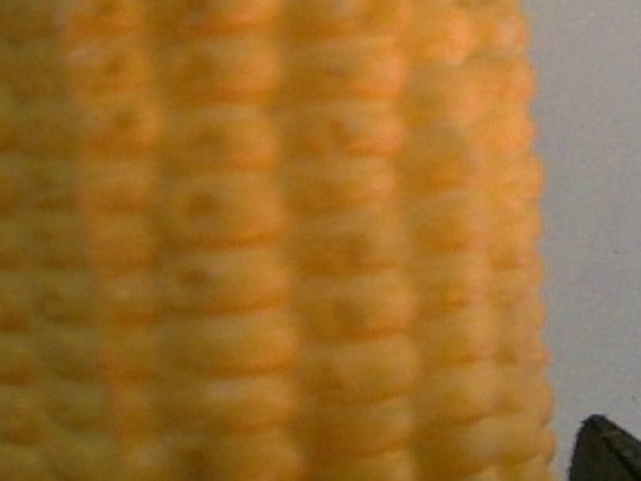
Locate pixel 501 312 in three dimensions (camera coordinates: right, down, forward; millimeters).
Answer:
(13, 5, 67)

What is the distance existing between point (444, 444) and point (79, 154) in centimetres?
3.3

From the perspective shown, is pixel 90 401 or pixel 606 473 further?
pixel 606 473

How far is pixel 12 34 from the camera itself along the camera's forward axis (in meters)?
0.060

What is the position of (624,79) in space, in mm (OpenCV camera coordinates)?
(34, -18, 107)

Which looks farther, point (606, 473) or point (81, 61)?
point (606, 473)

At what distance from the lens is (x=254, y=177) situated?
59 millimetres

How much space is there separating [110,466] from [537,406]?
0.033 metres

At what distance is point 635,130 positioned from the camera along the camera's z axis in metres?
0.108

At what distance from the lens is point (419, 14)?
2.44 inches

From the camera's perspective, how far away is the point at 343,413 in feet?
0.204

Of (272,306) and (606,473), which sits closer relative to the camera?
(272,306)

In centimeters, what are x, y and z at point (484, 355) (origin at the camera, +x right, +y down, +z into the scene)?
(1.2, 0.8, 6.6)

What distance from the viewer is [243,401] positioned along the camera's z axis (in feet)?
0.197

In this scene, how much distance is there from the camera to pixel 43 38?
59 millimetres

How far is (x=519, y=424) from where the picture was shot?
70 mm

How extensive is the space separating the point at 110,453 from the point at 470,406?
26 mm

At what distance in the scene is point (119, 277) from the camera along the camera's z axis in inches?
2.33
